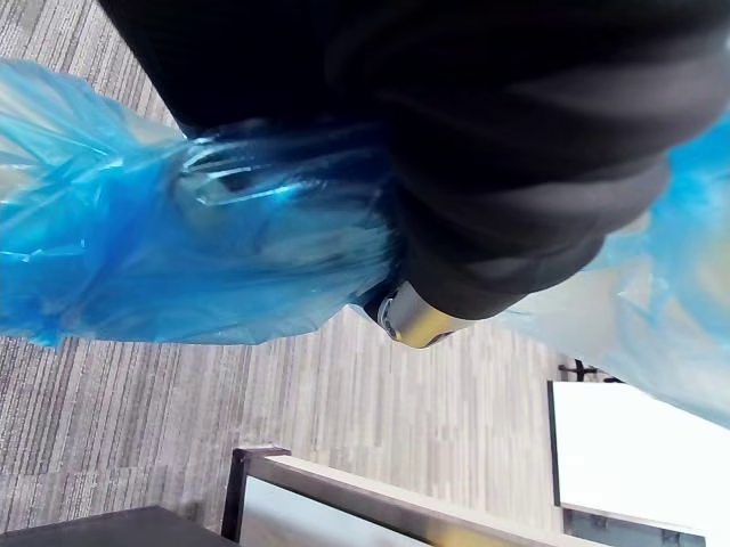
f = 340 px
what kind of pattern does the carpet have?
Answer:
striped
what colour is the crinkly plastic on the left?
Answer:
bright blue
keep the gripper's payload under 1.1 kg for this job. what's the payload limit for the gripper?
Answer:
1.1 kg
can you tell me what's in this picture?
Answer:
a dark gripper and shiny see-through plastic are close to the camera, with a carpeted floor and some furniture behind them.
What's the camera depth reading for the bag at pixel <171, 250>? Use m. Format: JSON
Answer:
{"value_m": 0.100}
